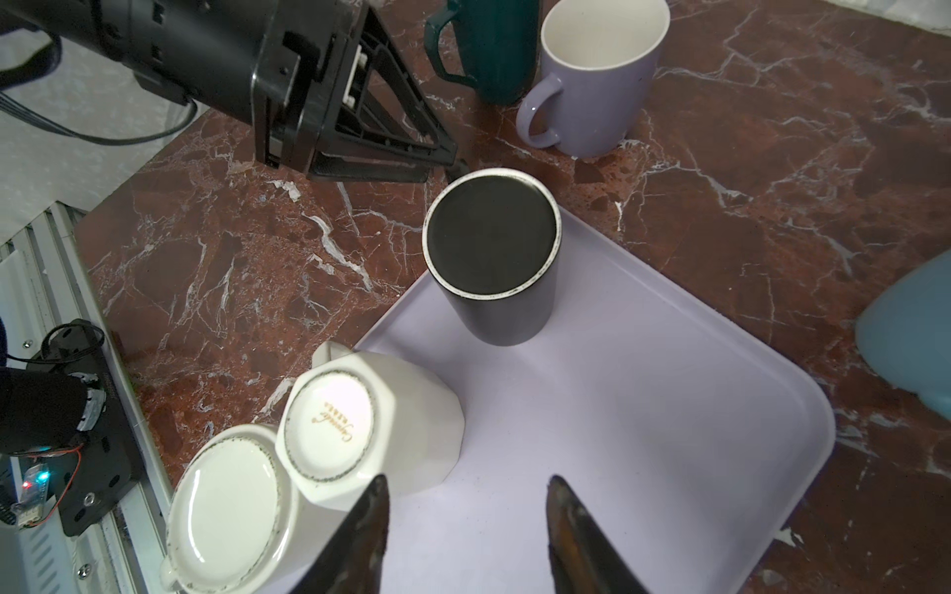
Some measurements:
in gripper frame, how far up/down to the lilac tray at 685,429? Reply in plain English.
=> In gripper coordinates, the vertical correction needed to align with the lilac tray at 685,429 is 8.2 cm down.
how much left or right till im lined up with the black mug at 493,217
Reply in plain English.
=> Maybe 1.5 cm to the right.
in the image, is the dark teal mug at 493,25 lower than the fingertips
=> No.
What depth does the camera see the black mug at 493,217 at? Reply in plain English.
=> The black mug at 493,217 sits about 19.3 cm away.
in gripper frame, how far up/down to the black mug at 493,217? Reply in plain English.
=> The gripper's vertical error to the black mug at 493,217, expressed in its own frame, is 4.1 cm up.
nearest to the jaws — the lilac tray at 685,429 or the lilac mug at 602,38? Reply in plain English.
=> I'd say the lilac tray.
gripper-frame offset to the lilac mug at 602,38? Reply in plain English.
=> In the end effector's own frame, reaching the lilac mug at 602,38 takes a move of 11.3 cm to the right, 14.6 cm up and 27.8 cm forward.
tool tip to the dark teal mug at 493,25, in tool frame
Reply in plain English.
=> The move is 2.1 cm to the right, 15.2 cm up and 27.0 cm forward.
